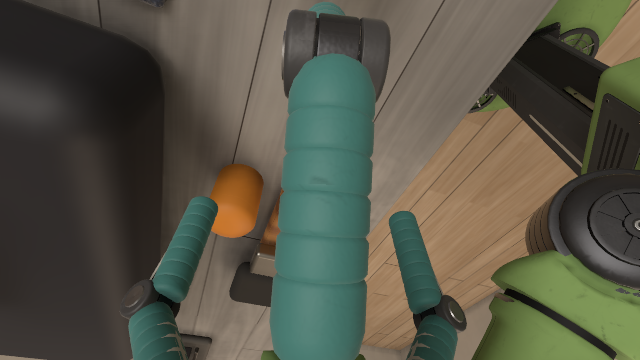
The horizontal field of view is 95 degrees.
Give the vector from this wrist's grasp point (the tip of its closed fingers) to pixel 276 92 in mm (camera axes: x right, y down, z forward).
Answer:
(-35, -74, 135)

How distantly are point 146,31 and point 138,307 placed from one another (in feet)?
0.725

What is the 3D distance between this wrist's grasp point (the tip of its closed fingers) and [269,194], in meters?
0.232

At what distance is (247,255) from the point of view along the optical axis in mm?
442

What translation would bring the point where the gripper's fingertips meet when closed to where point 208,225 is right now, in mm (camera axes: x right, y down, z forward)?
(-47, 27, 3)

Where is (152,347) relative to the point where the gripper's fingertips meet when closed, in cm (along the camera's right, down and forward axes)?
(-4.6, 5.6, -4.3)

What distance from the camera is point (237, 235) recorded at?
0.990 ft

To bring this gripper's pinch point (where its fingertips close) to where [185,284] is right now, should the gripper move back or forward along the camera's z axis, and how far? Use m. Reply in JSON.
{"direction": "back", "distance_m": 0.018}

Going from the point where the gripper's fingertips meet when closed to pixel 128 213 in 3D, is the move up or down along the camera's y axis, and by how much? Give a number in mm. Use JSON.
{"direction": "down", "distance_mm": 33}

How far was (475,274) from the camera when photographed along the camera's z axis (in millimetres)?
1902

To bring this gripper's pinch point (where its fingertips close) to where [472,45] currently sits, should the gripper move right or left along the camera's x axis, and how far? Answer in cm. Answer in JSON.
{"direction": "right", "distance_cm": 12.9}

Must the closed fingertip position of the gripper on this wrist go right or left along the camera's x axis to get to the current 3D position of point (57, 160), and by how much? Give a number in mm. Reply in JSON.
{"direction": "left", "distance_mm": 148}

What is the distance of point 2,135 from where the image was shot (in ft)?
0.513

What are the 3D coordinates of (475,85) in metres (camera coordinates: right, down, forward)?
(0.139, -0.084, 0.261)

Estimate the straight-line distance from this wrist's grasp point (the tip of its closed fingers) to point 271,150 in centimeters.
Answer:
18.7

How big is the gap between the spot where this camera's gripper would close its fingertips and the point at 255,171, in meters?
0.207

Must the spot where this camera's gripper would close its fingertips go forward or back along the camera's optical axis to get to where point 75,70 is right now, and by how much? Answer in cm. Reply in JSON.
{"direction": "forward", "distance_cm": 3.6}

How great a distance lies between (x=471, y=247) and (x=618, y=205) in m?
1.680

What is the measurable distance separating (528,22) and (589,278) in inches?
7.71

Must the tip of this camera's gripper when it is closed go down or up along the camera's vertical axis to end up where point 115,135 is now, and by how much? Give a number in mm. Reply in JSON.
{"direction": "up", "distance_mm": 22}
